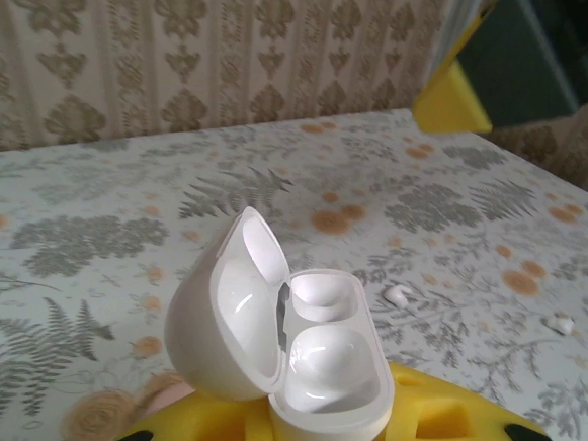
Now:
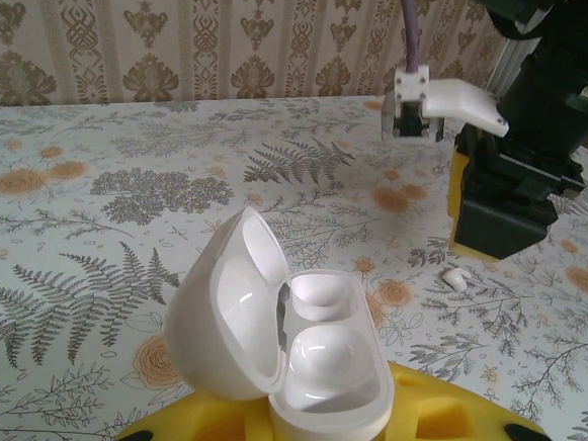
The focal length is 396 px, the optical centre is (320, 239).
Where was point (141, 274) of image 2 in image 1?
[69, 330]
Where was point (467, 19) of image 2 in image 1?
[391, 40]
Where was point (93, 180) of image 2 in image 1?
[13, 233]
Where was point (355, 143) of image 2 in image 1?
[293, 168]
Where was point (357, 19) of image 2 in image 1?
[285, 47]
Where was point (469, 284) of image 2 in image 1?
[410, 300]
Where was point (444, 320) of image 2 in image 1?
[388, 339]
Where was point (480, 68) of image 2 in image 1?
[410, 84]
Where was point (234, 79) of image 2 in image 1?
[164, 113]
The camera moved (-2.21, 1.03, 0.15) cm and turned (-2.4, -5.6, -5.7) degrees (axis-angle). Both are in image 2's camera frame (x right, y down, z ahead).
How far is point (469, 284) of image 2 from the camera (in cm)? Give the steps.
In image 1: (410, 300)
Lens distortion: small
With the camera's turn undone = (410, 300) rotated by (2.4, 5.6, 5.7) degrees = (445, 295)
Disparity in x = 445 - 469 = -24 px
Pixels from centre = 445 - 320 = 125 px
Depth = (focal length * move right - pixels from centre * move ahead) / disparity = (396 * (-2.21) - 125 * 0.15) / (-24) = (-875.16 - 18.75) / (-24) = -893.91 / (-24) = 37.2 cm
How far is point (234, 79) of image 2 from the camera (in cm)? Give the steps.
In image 1: (164, 113)
Lens distortion: small
With the camera's turn undone = (164, 113) rotated by (2.4, 5.6, 5.7) degrees = (219, 86)
Disparity in x = 219 - 234 = -15 px
Pixels from centre = 219 - 320 = -101 px
Depth = (focal length * move right - pixels from centre * move ahead) / disparity = (396 * (-2.21) - (-101) * 0.15) / (-15) = (-875.16 - (-15.15)) / (-15) = -860.01 / (-15) = 57.3 cm
